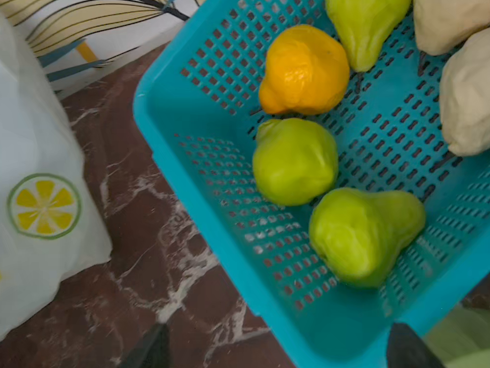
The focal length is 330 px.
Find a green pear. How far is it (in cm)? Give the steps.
Position in the image: (363, 226)
Opposite edges: (331, 269), (389, 191)
Size in the image = sqrt((389 - 331)^2 + (269 - 191)^2) = 97 px
Actual size: about 7.1 cm
Distance = focal length * actual size / size in the image = 330 * 7.1 / 97 = 24.2 cm
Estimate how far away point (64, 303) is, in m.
0.399
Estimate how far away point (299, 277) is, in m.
0.229
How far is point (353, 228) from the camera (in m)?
0.224
